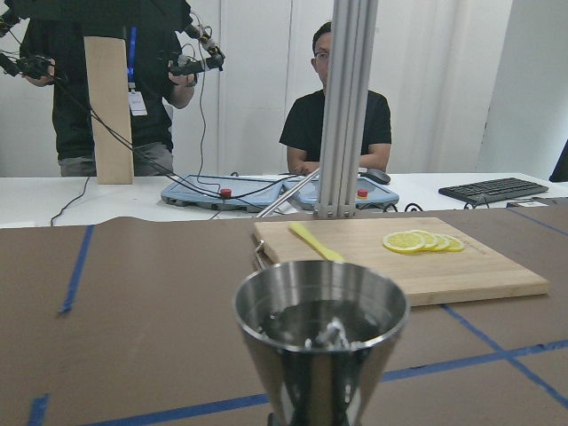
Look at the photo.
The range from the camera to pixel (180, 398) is 31.7 centimeters.
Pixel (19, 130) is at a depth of 215.9 centimeters.
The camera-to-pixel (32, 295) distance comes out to 43.8 centimeters.
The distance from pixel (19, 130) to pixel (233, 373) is 233.3 centimeters.
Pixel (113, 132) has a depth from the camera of 113.6 centimeters.
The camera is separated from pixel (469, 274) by 51.6 centimeters.
